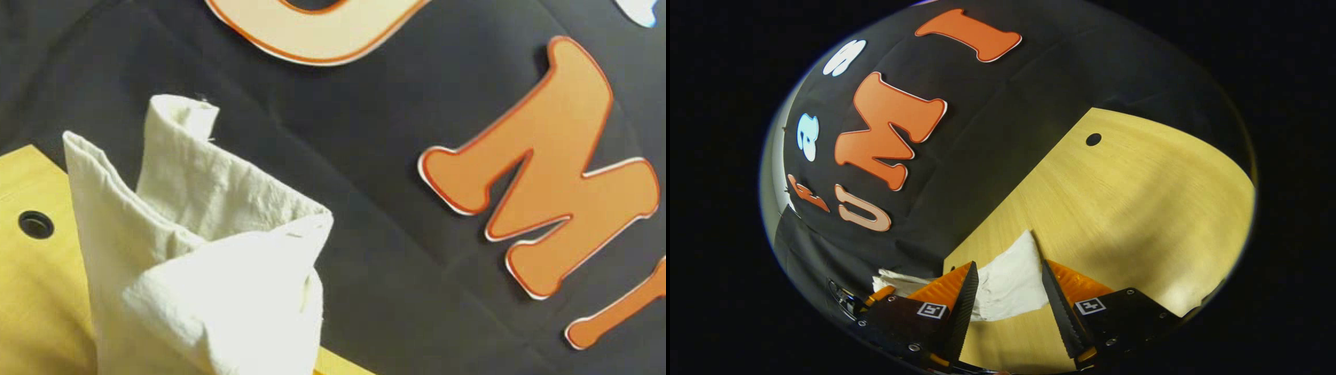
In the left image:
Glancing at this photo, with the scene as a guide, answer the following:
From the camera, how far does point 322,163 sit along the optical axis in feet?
1.679

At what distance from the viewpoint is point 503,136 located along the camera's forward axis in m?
0.459

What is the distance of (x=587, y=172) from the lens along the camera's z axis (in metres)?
0.465

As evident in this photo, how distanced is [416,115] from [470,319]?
447mm

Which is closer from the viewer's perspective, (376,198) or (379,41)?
(379,41)

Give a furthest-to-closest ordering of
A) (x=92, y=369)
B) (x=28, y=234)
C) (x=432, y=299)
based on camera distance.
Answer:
(x=432, y=299), (x=28, y=234), (x=92, y=369)

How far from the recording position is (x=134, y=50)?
45.3 centimetres

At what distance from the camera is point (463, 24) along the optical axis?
41.2cm

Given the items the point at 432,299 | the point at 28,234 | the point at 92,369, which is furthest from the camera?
the point at 432,299

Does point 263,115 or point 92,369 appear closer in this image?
point 92,369

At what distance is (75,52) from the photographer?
1.458 feet

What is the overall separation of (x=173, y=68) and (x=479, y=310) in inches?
27.22

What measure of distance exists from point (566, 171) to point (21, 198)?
2.794ft

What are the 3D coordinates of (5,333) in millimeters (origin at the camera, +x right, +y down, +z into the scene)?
(-368, 188, 261)

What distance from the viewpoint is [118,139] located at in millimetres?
526

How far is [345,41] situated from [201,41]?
197 mm

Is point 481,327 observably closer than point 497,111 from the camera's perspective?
No

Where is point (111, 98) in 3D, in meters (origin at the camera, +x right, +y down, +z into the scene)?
(-0.346, -0.170, 0.491)

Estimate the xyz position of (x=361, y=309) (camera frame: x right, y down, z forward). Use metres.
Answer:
(0.058, 0.250, 0.636)

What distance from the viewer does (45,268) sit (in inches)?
15.10

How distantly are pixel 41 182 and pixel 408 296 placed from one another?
2.298 feet

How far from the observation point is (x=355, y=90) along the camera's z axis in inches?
18.13

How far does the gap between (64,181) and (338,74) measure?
540 millimetres
